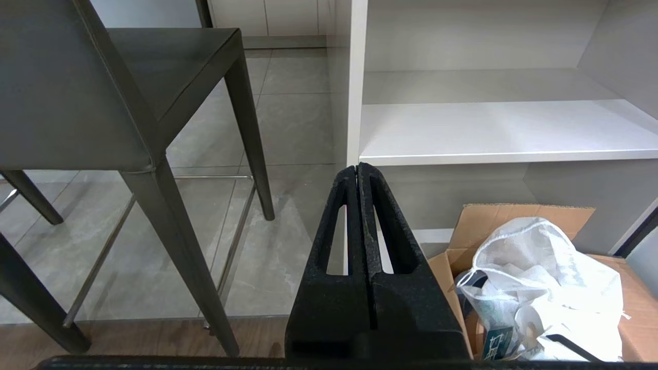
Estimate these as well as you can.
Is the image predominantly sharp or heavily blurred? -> Predominantly sharp
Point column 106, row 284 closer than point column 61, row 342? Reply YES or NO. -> NO
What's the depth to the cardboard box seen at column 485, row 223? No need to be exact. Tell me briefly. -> Around 619 mm.
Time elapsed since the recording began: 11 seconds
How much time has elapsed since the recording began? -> 11 seconds
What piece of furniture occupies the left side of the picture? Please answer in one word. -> Chair
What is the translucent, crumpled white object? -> A plastic bag
